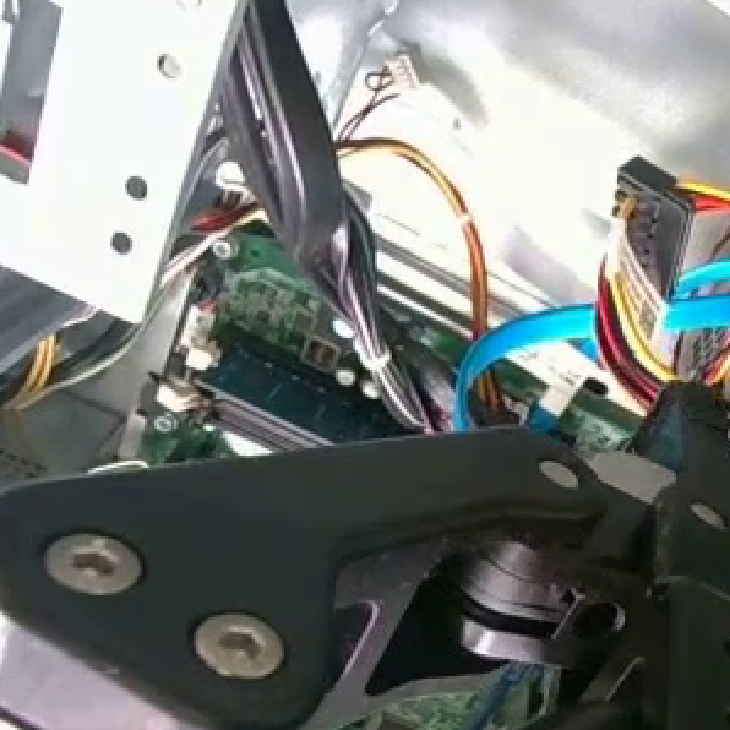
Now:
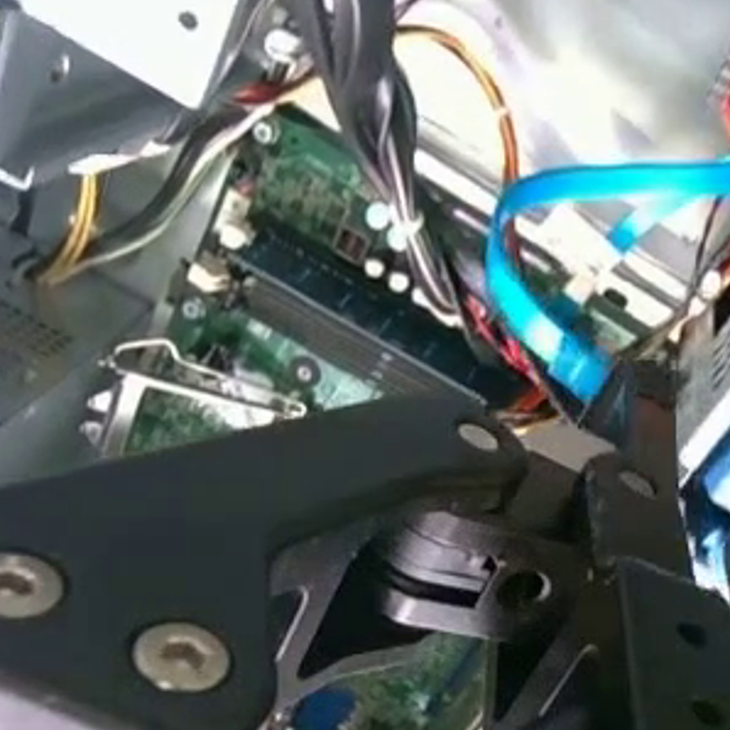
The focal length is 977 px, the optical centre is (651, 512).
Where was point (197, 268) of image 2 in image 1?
[165, 388]
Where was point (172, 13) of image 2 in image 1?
[105, 236]
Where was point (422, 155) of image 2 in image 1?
[385, 260]
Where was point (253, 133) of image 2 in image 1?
[212, 251]
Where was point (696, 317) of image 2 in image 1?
hidden
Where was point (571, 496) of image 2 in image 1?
moved
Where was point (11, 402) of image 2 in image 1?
out of view
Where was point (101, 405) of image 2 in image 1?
hidden
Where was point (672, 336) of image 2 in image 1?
hidden
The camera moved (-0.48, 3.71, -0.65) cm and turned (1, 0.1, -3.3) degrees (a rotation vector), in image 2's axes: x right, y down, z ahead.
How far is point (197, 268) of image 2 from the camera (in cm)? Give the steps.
In image 1: (165, 388)
Lens distortion: small
Corrected for the turn = (165, 388) rotated by (-1, -0.1, 3.3) degrees = (171, 377)
Shift in y = 377 - 268 = 109 px
Pixels from centre = 377 - 512 = -135 px
Depth = (focal length · move down - pixels from centre · move ahead) / shift = (977 · 3.71 - (-135) · (-0.65)) / 109 = (3624.67 - 87.75) / 109 = 3536.92 / 109 = 32.4 cm
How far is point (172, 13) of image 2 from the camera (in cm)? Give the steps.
In image 1: (105, 236)
Lens distortion: too large to triangulate
Estimated depth ≈ 16.1 cm
